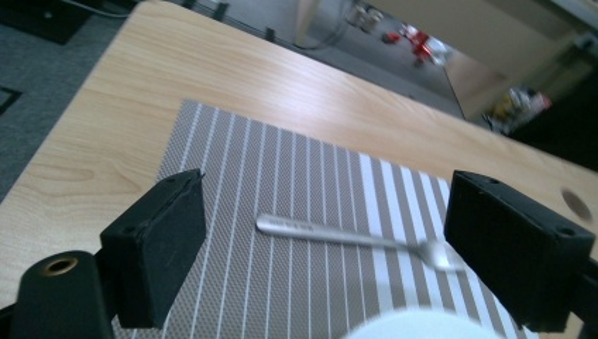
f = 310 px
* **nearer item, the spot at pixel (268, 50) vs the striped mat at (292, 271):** the striped mat at (292, 271)
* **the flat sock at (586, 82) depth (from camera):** not visible
